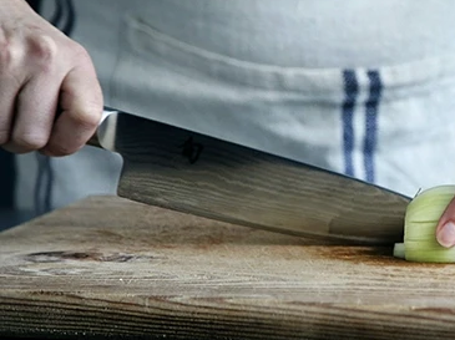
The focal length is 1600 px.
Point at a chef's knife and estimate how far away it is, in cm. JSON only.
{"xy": [246, 183], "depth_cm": 96.8}
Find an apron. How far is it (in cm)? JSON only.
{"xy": [316, 28], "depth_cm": 112.2}
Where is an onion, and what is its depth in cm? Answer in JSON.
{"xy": [428, 227], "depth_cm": 91.5}
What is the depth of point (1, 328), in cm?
84.9
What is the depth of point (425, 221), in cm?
91.8
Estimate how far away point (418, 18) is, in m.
1.134
